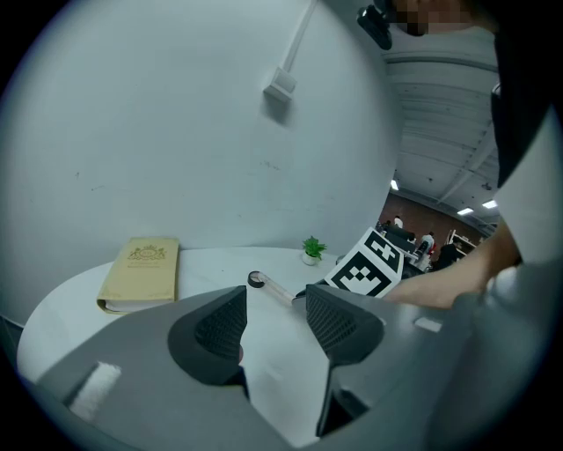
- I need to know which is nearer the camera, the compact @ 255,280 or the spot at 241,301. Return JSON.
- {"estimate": "spot at 241,301"}
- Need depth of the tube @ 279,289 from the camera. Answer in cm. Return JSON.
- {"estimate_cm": 33.0}
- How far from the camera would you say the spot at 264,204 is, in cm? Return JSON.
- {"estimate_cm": 48.4}
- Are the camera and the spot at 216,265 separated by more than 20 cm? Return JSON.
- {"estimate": true}
